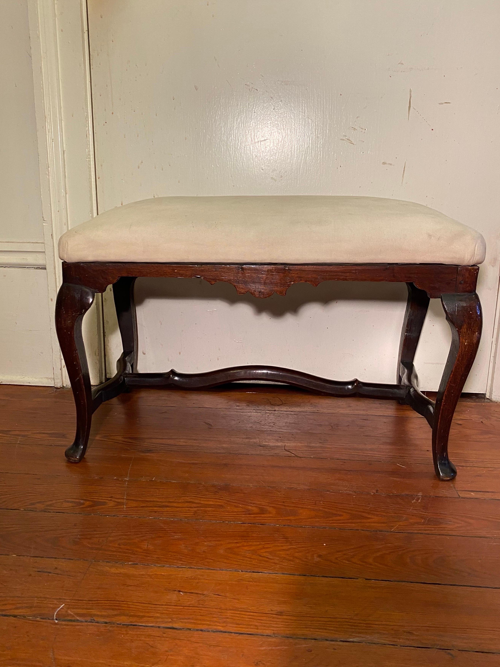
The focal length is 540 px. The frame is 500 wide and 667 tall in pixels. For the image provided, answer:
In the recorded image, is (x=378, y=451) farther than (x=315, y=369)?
No

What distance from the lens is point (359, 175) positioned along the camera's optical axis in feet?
4.78

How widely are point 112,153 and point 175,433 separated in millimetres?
784

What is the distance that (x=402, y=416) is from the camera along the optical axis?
144 cm

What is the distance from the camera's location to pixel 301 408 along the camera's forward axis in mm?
1475

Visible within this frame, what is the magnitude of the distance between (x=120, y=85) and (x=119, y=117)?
8 cm

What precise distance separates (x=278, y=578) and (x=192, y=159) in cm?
109

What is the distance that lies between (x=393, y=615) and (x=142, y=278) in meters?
1.13

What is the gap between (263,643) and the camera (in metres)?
0.70

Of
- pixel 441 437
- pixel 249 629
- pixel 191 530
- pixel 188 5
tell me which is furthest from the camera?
pixel 188 5

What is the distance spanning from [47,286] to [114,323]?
22cm

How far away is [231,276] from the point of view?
1043 millimetres

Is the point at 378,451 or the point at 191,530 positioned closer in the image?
the point at 191,530

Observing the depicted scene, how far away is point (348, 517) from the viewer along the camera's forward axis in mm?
982

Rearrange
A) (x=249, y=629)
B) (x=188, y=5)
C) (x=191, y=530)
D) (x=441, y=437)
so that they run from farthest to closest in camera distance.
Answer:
1. (x=188, y=5)
2. (x=441, y=437)
3. (x=191, y=530)
4. (x=249, y=629)

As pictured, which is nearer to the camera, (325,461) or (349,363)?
(325,461)

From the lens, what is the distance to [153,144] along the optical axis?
1.47 metres

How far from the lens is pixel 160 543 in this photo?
35.3 inches

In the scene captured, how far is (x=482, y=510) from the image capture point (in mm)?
1015

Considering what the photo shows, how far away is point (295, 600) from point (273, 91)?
47.3 inches

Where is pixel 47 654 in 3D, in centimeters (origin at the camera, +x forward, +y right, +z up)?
(68, -25, -40)

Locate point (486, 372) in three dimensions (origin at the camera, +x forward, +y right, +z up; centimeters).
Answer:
(157, 68, -11)

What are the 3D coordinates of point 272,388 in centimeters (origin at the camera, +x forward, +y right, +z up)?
(162, 7, -16)
